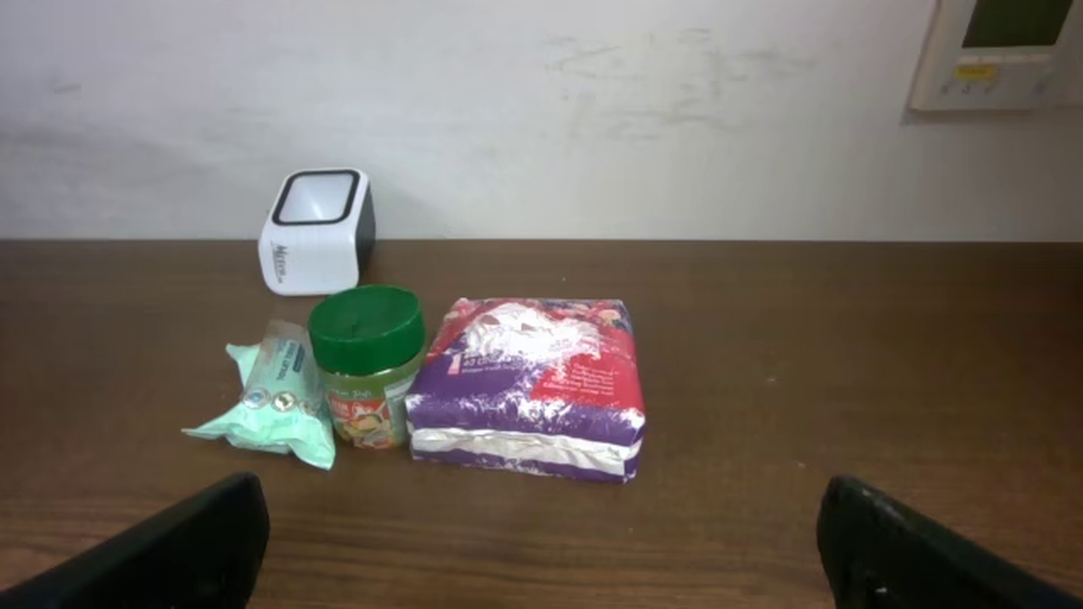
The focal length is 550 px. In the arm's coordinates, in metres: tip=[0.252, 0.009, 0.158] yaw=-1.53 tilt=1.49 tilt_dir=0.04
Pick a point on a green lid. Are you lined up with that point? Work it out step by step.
Green lid: pixel (366, 327)
Spot straight below the gripper: below the picture
Offset right in the picture ≈ -0.099 m
Offset up in the picture ≈ 0.198 m
Picture right, in the arm's axes = (cos(yaw), sin(yaw)) = (cos(-1.53), sin(-1.53)) = (0.041, -0.999)
Picture up, in the arm's axes = (-sin(yaw), cos(yaw)) = (0.999, 0.041)
Move = offset right × picture right + offset up × picture up = -0.099 × (0.041, -0.999) + 0.198 × (0.999, 0.041) = (0.194, 0.107) m
Target = tip + move = (0.252, 0.009) + (0.194, 0.107) = (0.446, 0.116) m
Length of the move = √(0.194² + 0.107²) = 0.222 m
Lined up (within 0.02 m)? 0.222 ≥ 0.02, so no
